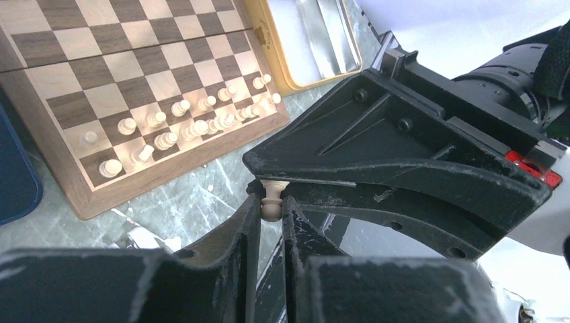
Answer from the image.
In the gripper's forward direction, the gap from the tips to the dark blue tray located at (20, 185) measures 5.2 cm.
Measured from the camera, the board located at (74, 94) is 27.3 cm away.
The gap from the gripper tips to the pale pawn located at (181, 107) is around 21.2 cm.
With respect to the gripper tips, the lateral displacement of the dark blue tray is 21.1 cm left.
